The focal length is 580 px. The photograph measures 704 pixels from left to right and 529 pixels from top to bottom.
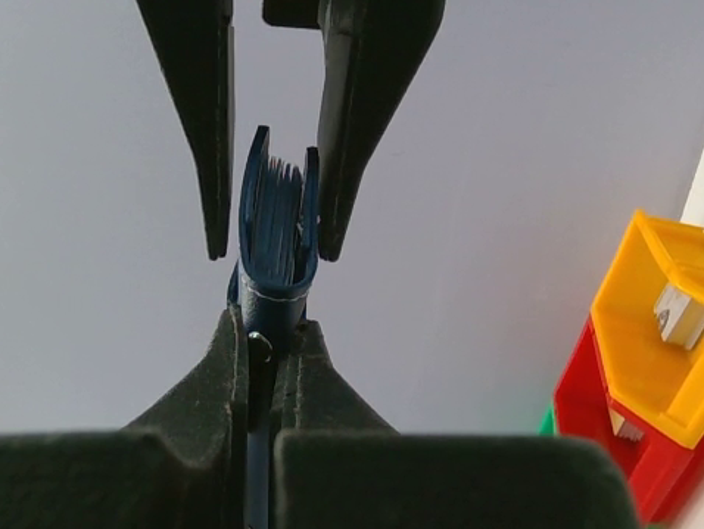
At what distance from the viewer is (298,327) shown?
13.0 cm

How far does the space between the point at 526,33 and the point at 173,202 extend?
1.472 ft

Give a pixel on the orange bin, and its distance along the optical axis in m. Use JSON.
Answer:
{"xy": [675, 341], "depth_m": 0.549}

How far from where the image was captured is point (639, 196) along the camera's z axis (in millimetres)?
662

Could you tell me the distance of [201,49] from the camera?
5.62 inches

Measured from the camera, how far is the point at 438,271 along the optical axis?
0.712 metres

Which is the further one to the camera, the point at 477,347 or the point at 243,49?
the point at 477,347

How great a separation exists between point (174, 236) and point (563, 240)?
0.457 metres

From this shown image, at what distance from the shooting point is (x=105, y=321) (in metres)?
0.719

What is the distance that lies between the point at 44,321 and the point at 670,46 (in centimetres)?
81.2

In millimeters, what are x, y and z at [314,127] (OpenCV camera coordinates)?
(-44, -157, 659)

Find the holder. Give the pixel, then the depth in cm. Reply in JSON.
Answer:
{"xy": [279, 212], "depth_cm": 13.3}

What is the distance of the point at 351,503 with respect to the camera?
0.031m

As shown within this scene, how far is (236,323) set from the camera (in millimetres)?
122

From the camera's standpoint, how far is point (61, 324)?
0.727m

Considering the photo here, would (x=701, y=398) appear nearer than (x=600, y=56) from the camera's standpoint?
Yes

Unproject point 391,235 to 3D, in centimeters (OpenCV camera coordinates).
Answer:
(4.7, -3.6, 71.3)

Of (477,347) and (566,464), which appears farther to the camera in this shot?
(477,347)

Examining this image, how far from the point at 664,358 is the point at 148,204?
0.567 metres
